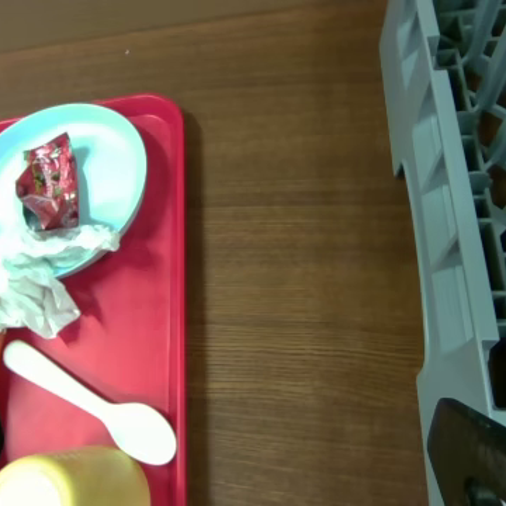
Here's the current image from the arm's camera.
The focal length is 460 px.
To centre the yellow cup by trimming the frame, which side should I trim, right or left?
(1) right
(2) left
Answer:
(1)
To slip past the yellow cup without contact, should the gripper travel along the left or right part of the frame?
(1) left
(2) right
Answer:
(2)
